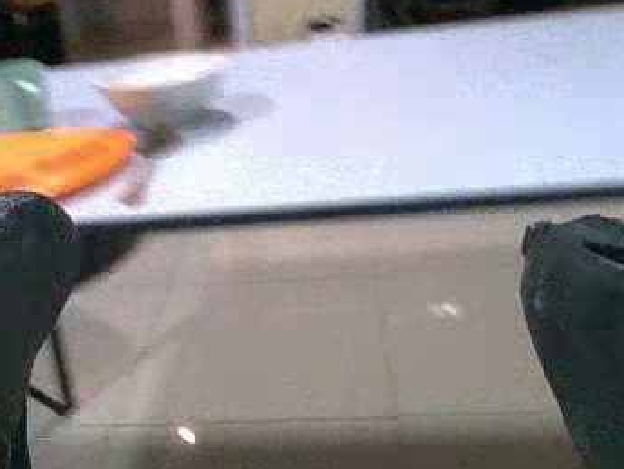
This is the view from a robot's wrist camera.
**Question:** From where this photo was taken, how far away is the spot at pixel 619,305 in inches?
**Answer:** 3.2

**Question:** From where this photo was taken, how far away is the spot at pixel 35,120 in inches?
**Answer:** 31.5

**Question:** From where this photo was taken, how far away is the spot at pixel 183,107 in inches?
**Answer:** 29.1

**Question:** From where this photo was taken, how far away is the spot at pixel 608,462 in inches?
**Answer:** 3.3

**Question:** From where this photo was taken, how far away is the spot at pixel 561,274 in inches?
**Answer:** 3.5

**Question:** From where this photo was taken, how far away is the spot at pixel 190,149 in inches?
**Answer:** 26.8

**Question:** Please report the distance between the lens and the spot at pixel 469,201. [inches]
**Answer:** 21.2

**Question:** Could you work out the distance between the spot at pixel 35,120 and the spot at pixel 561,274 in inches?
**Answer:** 31.5

